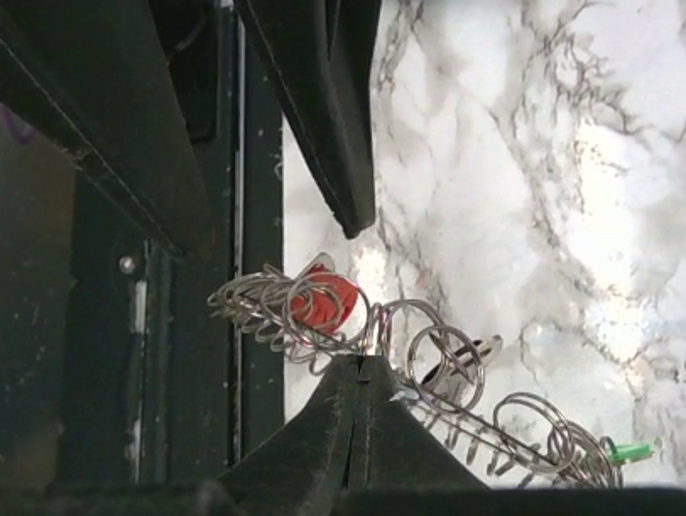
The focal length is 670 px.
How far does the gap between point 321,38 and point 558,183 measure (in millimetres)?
324

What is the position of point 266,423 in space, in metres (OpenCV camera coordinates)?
(-0.047, 0.103, 0.413)

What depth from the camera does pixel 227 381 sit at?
0.427 m

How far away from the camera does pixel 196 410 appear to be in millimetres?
428

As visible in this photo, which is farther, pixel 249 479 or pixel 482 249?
pixel 482 249

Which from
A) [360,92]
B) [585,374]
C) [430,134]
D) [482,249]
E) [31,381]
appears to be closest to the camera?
[360,92]

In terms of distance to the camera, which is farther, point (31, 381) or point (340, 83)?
point (31, 381)

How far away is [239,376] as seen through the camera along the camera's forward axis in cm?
42.7

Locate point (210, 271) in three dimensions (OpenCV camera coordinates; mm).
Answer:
(-88, 9, 453)

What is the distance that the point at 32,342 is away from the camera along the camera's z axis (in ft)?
1.574

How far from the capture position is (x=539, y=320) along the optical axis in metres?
0.376

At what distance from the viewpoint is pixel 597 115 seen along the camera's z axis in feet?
1.308

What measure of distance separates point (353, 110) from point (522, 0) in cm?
37.0

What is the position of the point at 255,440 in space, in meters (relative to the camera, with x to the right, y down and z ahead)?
(-0.053, 0.113, 0.412)

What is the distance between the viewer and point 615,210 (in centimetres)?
37.9

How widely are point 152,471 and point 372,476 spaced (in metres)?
0.381

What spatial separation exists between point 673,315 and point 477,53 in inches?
8.18

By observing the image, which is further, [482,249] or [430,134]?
[430,134]

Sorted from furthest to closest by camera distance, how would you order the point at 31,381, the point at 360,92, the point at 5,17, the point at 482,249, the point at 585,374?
1. the point at 31,381
2. the point at 482,249
3. the point at 585,374
4. the point at 360,92
5. the point at 5,17

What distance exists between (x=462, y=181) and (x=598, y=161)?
0.272 feet

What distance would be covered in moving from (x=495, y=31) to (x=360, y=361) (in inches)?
13.98

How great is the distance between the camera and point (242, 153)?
1.550 feet

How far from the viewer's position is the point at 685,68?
39.0 cm
